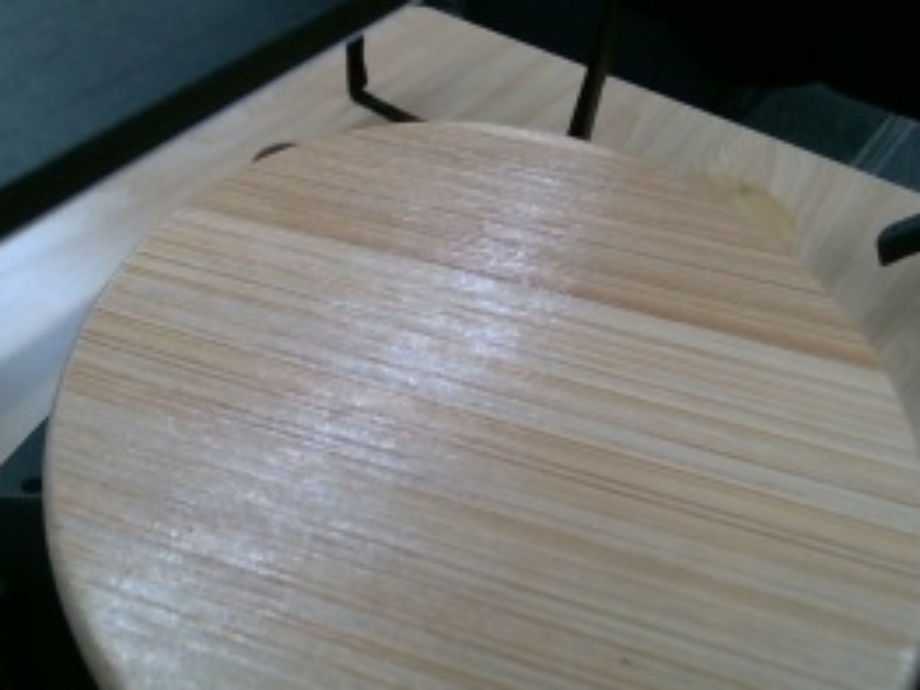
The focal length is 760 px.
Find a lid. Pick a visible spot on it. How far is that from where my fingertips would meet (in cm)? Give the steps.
Where the fingertips would meet: pixel (425, 402), depth ≈ 11.4 cm
Lid: pixel (494, 457), depth ≈ 7.0 cm
Forward = object depth - fingertip depth = 7.0 - 11.4 = -4.4 cm
Right of the fingertips ≈ 0.3 cm
Down from the fingertips ≈ 0.2 cm
Straight-line distance = sqrt(forward^2 + right^2 + down^2) = sqrt((-4.4)^2 + 0.3^2 + 0.2^2) = 4.4 cm
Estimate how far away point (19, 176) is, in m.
0.215
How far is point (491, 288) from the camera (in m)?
0.083
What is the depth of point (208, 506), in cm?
6.7
